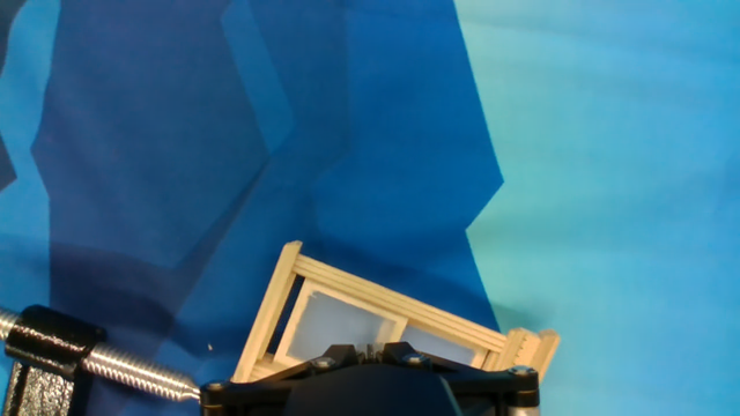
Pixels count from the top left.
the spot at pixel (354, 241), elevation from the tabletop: 0.0 inches.
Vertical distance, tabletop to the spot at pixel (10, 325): 1.0 inches.
